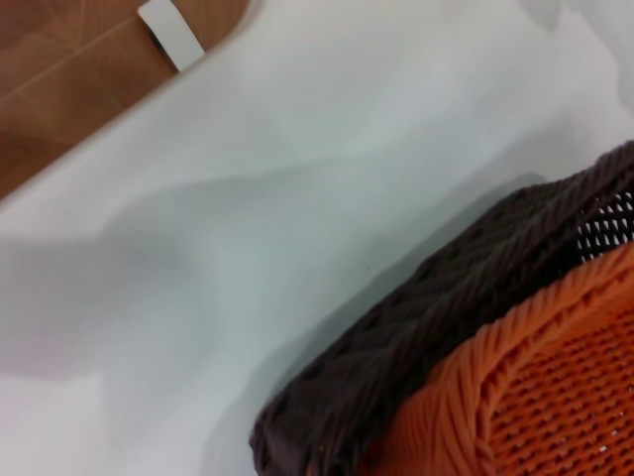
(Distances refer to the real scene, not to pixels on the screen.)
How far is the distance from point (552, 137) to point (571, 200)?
0.120 metres

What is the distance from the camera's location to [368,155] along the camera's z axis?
305 millimetres

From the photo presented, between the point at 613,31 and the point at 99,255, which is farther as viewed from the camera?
the point at 613,31

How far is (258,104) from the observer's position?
268mm

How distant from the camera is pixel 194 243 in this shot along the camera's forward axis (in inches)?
10.09

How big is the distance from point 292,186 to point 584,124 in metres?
0.222

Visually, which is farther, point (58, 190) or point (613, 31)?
point (613, 31)

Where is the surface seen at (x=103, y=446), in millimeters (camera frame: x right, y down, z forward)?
(-87, 82, 240)

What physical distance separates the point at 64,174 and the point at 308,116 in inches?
4.39

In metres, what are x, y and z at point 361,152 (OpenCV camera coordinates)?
(0.019, -0.044, 0.302)

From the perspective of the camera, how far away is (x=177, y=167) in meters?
0.249

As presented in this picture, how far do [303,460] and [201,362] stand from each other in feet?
0.252

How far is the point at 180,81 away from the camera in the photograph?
0.810ft

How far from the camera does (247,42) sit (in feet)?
0.874

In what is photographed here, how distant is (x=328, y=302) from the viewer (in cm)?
29.6

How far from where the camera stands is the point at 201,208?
257 mm

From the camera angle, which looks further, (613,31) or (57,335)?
(613,31)

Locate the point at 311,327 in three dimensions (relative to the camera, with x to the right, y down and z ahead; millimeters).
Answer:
(-6, 43, 291)

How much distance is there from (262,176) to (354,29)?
8.8cm

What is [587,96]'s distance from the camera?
0.394 m

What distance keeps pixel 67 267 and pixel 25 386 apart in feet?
0.150
